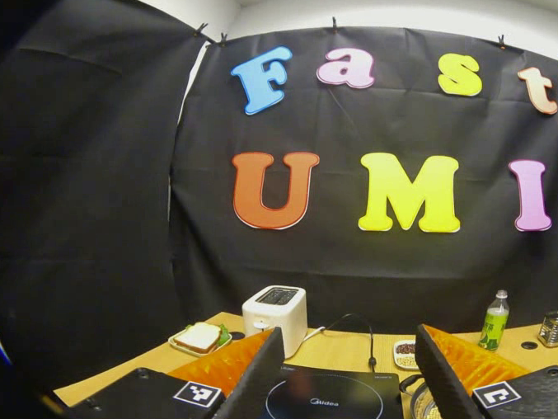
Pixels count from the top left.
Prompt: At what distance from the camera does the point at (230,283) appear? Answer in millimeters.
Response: 923

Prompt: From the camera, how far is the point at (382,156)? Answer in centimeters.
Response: 82.4

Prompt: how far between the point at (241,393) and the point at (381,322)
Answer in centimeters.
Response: 83.0

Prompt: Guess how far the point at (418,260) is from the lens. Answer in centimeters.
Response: 74.1

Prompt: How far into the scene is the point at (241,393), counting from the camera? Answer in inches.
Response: 3.1

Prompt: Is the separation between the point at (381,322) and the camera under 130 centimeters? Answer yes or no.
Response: Yes

